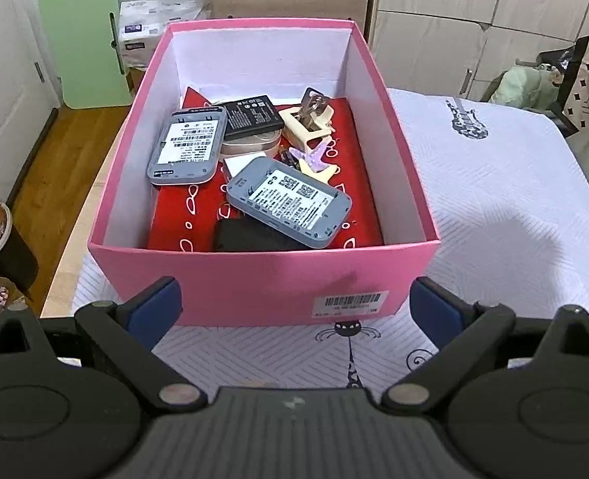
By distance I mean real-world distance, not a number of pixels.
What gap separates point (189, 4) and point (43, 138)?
908 millimetres

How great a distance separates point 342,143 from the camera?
40.9 cm

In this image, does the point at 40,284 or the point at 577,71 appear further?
the point at 40,284

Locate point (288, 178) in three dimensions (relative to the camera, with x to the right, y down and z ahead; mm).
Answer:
(-5, -55, 352)

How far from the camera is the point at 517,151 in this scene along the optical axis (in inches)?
17.47

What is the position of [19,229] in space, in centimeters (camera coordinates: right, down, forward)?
(-102.9, -0.4, 120.7)

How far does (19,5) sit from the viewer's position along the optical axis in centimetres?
110.3

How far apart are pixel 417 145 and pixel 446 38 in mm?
867

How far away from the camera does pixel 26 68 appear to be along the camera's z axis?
1275mm

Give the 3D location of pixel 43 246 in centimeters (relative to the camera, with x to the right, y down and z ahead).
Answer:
(-87.7, 4.9, 117.6)

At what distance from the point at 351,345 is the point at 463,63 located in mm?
1171

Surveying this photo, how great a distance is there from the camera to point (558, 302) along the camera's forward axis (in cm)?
32.2

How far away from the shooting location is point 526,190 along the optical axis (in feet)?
1.333

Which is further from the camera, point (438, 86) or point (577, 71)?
point (438, 86)

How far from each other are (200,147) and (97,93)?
153.0cm

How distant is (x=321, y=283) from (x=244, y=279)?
0.047m

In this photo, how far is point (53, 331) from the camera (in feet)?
0.279

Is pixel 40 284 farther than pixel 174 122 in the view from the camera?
Yes

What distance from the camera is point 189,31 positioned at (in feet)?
1.253

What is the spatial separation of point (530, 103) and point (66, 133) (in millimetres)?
1850

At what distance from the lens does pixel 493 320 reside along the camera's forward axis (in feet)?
0.279

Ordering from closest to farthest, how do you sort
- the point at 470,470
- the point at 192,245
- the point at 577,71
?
the point at 470,470 → the point at 192,245 → the point at 577,71

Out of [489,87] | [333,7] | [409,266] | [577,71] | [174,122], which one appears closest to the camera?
[409,266]
